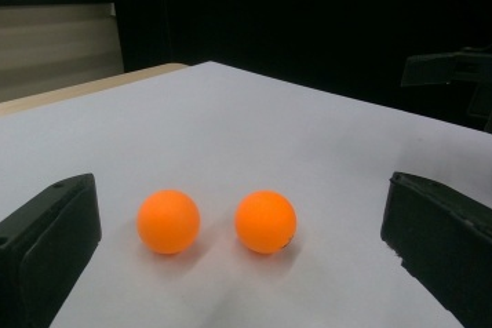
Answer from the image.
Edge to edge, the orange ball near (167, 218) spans 3.7 centimeters.
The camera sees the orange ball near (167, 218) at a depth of 17.6 centimeters.
